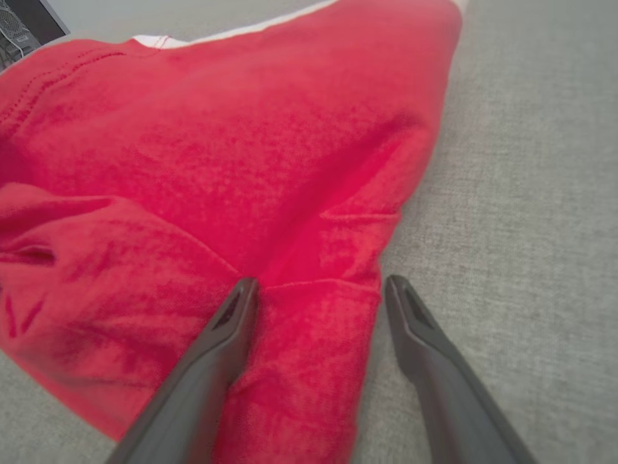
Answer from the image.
Please report how much more distance separates the camera from the surface at 13,390 than from the surface at 554,176.
About 2.5 centimetres
Which of the surface at 435,234 and the surface at 508,94 is at the greater distance from the camera?
The surface at 508,94
What is the distance between the camera and the surface at 456,230?
About 9.9 centimetres
Any idea how far the surface at 435,234 is from the surface at 13,390?
About 17.6 centimetres
What is the depth value of the surface at 449,202?
About 10.5 centimetres
